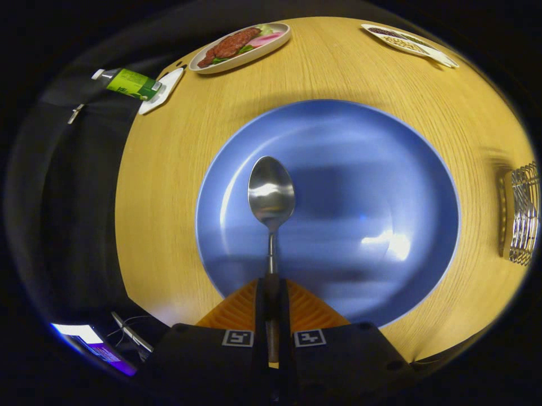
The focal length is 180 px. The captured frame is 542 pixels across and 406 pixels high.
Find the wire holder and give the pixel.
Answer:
[523,213]

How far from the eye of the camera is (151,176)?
237 mm

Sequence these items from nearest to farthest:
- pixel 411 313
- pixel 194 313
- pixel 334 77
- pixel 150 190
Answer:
pixel 411 313 < pixel 334 77 < pixel 194 313 < pixel 150 190

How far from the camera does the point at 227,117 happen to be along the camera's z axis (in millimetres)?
188

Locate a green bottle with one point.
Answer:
(130, 83)

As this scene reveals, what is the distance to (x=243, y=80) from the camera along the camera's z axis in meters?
0.19

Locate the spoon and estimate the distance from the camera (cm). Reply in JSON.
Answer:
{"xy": [271, 197], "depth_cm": 14.0}

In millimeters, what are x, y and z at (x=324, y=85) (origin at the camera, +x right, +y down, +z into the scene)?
(53, -137, 146)

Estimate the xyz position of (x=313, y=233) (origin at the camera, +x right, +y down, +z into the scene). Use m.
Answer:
(0.031, 0.026, 0.131)

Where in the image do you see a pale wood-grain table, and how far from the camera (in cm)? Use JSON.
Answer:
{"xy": [162, 169], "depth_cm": 22.5}

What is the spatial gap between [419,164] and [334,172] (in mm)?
67

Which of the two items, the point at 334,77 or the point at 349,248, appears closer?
the point at 349,248

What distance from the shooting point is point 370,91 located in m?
0.13

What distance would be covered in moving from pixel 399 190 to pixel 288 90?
15.5cm

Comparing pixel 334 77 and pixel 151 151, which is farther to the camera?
pixel 151 151

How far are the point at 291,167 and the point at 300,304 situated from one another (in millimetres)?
114

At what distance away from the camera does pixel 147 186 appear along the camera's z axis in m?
0.24

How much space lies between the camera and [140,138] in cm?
28.4

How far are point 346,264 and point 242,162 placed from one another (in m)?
0.12

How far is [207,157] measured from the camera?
0.19 meters

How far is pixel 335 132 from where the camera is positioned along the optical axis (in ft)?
0.42
